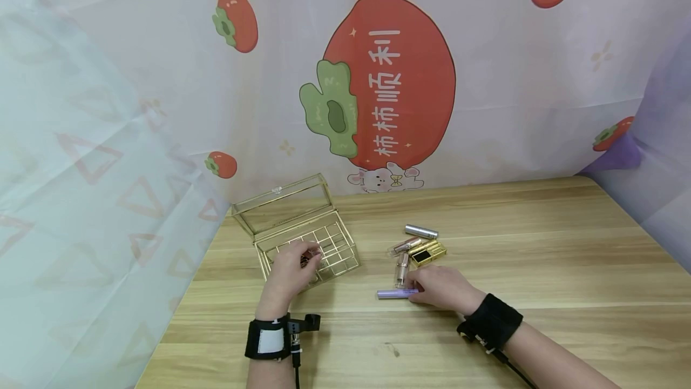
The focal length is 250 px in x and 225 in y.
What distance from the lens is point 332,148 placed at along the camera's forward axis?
60.0 cm

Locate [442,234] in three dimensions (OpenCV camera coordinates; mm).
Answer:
(210, 105, 589)

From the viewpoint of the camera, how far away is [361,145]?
24.57 inches

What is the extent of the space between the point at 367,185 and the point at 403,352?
0.434 metres

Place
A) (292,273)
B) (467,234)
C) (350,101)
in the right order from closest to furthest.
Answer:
(292,273)
(350,101)
(467,234)

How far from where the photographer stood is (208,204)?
2.346 ft

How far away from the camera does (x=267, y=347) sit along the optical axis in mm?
356

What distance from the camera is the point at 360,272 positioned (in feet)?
1.812

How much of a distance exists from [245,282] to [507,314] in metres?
0.516

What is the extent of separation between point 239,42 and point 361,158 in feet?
1.182

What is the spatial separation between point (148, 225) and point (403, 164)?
1.937ft

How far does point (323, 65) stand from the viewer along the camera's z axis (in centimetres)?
46.0

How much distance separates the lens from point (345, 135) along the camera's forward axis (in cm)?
56.8

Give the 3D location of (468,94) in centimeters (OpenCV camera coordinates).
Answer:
(21.8, -20.9, 47.7)

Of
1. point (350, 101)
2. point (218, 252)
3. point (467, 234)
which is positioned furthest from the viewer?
point (218, 252)

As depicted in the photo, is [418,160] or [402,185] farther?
[402,185]

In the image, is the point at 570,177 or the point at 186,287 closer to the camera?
the point at 186,287

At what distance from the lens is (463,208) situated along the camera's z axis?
25.13 inches

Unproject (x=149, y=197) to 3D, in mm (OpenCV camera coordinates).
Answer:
(-439, 8, 552)

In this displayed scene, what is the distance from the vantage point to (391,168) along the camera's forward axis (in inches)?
25.68

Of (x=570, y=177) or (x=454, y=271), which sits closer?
(x=454, y=271)

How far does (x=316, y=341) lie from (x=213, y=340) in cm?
20.7

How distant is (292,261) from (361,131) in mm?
356
